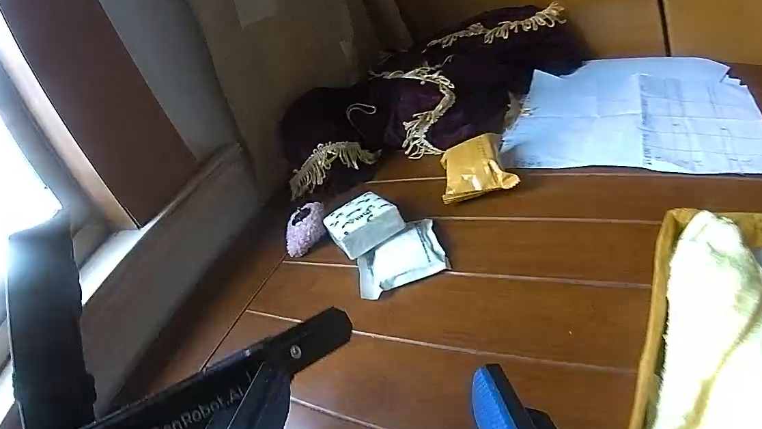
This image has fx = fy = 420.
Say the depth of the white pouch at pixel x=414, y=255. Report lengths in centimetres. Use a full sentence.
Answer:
The white pouch at pixel x=414, y=255 lies at roughly 32.1 cm from the camera.
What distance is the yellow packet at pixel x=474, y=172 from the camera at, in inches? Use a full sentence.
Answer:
From where the picture was taken, the yellow packet at pixel x=474, y=172 is about 13.9 in away.
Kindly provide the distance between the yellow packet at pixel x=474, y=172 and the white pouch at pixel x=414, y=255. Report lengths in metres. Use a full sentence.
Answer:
Measured point to point, the yellow packet at pixel x=474, y=172 and the white pouch at pixel x=414, y=255 are 0.098 m apart.
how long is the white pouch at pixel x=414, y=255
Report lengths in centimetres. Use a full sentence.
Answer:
The true length of the white pouch at pixel x=414, y=255, not its pixel size, is 6.7 cm.
